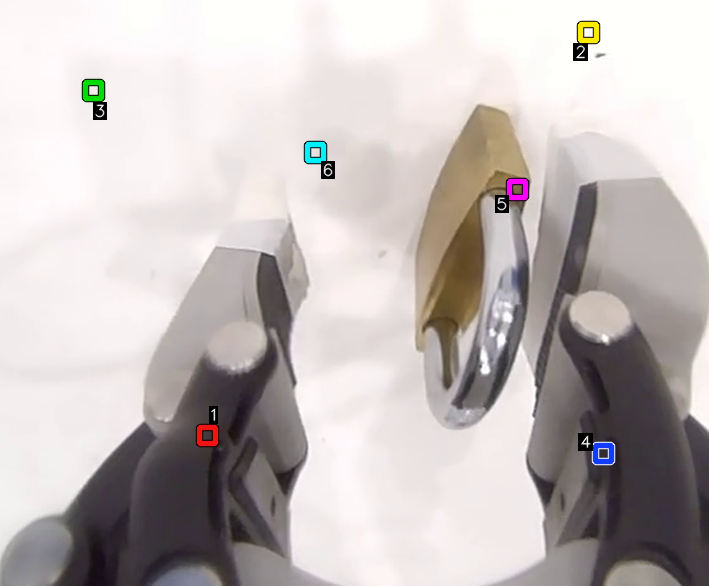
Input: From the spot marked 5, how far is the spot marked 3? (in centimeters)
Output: 9.5 centimetres
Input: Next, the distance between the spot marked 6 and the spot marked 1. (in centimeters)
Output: 7.6 centimetres
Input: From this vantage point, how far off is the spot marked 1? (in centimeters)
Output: 8.2 centimetres
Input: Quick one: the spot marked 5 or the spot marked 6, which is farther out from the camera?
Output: the spot marked 6
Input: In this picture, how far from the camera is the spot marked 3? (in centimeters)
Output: 13.6 centimetres
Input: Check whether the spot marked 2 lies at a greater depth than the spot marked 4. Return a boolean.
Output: true
